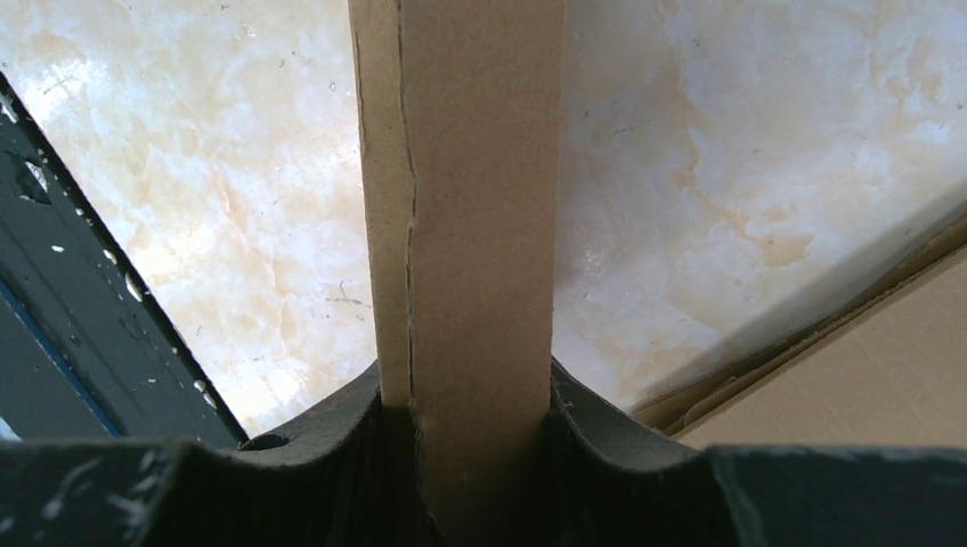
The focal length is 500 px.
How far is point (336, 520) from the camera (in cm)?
6.3
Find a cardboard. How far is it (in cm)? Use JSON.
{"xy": [457, 59], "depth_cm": 7.1}
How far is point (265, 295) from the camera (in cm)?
23.6
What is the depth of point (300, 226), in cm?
22.4
